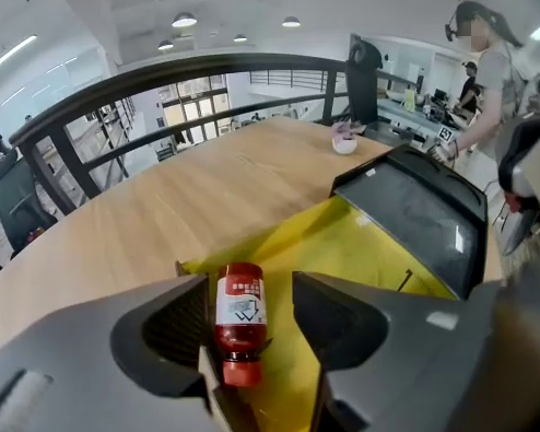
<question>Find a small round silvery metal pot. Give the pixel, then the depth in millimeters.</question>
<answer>I can't tell, because I don't see any small round silvery metal pot.</answer>
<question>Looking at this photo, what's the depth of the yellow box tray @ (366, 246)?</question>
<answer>213 mm</answer>
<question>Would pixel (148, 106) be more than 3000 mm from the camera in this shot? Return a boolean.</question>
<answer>true</answer>
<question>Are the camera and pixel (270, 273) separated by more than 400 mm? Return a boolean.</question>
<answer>false</answer>
